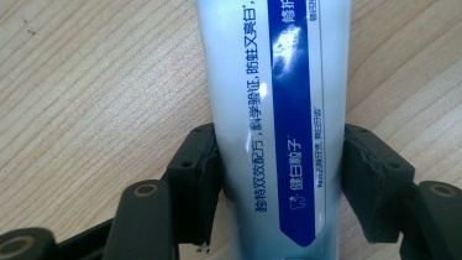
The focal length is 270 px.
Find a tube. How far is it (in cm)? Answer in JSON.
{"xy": [277, 40], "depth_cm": 6.5}
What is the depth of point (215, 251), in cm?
12.0
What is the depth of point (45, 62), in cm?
9.9
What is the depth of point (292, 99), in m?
0.069
